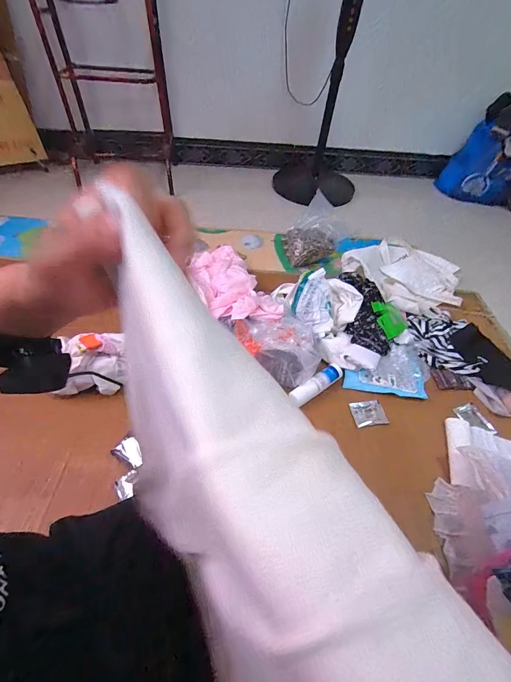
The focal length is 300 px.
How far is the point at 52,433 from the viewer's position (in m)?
0.597

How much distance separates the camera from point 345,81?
1.203m

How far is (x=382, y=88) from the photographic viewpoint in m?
1.317

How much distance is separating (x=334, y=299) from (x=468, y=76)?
141.2 centimetres

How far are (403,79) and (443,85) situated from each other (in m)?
0.226

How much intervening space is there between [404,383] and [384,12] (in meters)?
1.234

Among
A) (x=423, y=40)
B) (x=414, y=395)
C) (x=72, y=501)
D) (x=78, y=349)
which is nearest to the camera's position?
(x=72, y=501)

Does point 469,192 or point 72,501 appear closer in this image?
point 72,501

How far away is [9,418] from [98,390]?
0.161 meters

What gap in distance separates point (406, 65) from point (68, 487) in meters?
1.849

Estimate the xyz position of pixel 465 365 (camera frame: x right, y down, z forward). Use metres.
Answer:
(0.530, 0.061, 0.764)

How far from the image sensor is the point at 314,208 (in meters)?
1.038

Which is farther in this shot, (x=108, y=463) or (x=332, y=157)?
(x=332, y=157)

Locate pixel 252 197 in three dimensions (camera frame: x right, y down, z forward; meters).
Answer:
(-0.014, -0.740, 1.563)

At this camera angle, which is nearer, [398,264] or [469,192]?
[398,264]

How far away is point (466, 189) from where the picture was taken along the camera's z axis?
1.447 meters

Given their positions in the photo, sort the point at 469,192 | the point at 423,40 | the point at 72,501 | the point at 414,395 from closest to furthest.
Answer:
the point at 72,501 < the point at 414,395 < the point at 423,40 < the point at 469,192

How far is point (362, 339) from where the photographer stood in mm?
742

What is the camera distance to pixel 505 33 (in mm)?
1226

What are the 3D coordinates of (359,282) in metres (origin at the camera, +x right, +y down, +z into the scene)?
(0.291, -0.165, 0.849)

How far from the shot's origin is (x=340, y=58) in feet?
3.639

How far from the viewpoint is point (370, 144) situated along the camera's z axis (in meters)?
1.573

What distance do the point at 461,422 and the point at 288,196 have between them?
50.37 inches
